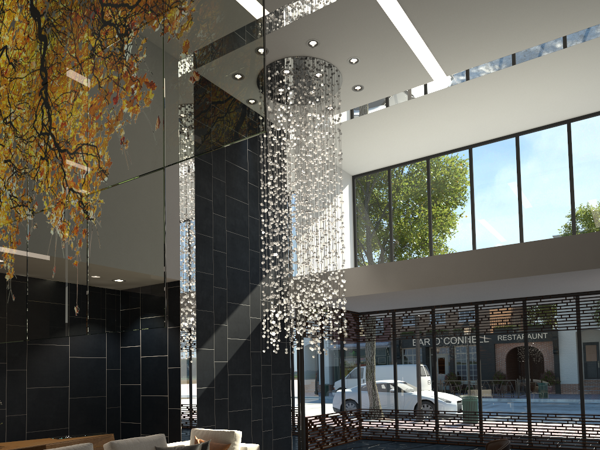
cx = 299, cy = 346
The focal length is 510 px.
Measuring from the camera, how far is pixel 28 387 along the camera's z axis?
6462 mm

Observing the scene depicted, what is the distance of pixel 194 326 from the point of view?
7159 mm

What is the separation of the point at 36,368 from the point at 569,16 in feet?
26.8

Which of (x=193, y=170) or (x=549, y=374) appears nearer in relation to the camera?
(x=193, y=170)

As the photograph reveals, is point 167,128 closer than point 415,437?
Yes

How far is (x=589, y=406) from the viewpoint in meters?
8.76

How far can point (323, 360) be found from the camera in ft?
32.6

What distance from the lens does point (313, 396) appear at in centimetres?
970

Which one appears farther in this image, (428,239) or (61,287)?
(428,239)

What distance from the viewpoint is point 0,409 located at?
243 inches

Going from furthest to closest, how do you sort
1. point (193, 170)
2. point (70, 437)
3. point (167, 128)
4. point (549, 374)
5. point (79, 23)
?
point (549, 374) > point (193, 170) > point (70, 437) > point (79, 23) > point (167, 128)

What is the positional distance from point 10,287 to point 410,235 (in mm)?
9350

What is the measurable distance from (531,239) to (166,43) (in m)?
8.99

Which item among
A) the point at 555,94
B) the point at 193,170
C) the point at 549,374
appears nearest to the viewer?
the point at 193,170

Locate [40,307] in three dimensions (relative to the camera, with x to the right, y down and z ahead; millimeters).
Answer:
(-1131, -167, 2199)

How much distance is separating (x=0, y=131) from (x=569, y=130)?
9.55m

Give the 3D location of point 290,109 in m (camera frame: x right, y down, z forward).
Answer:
(-0.15, -3.66, 7.79)

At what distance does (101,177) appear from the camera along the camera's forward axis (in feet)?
6.50

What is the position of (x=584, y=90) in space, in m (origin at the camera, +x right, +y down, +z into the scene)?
(4.58, -4.12, 8.13)

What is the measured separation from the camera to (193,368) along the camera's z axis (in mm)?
7102

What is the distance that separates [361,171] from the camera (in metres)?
11.3

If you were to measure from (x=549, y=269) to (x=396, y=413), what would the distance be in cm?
464

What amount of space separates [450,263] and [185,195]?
4.11 metres
